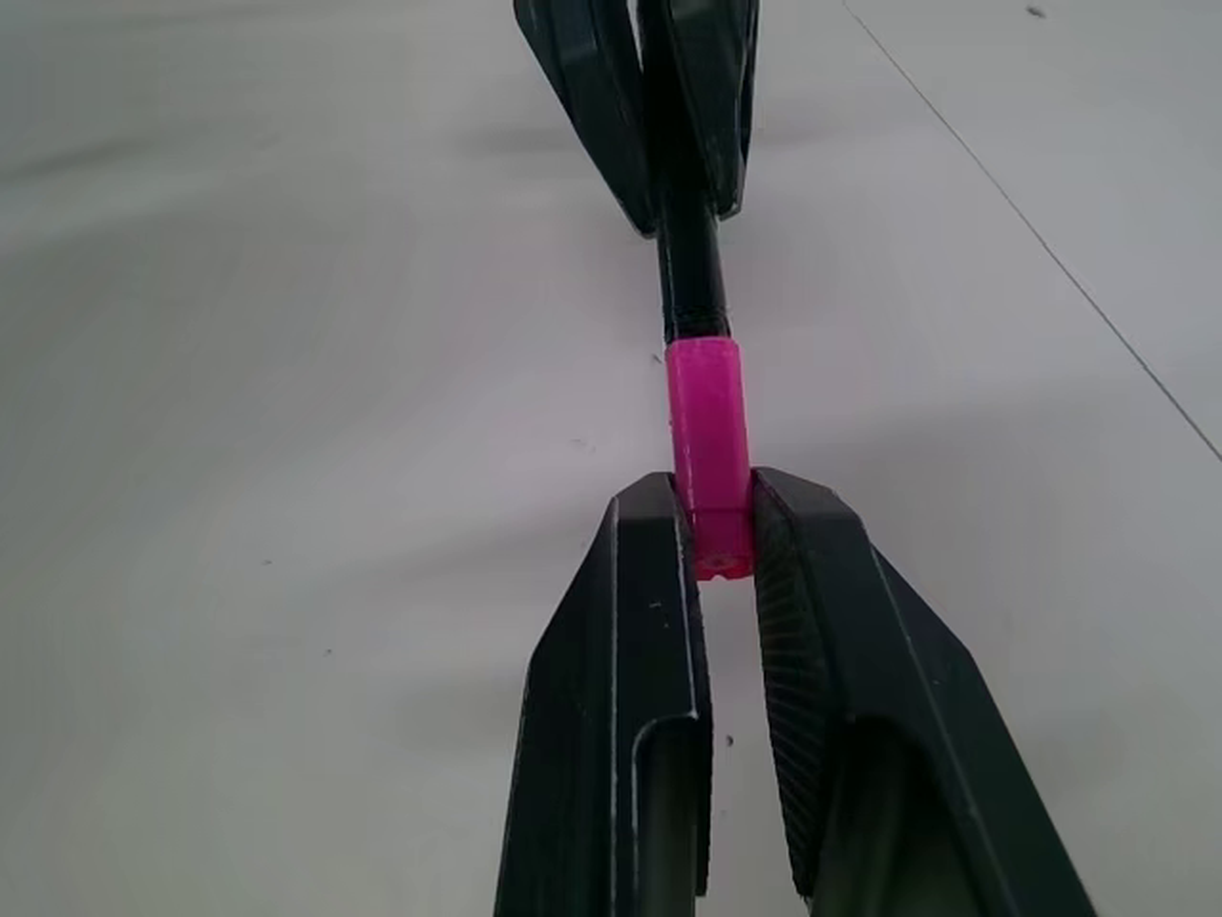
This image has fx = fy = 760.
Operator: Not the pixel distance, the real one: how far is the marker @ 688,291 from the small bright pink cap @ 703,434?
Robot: 21 mm
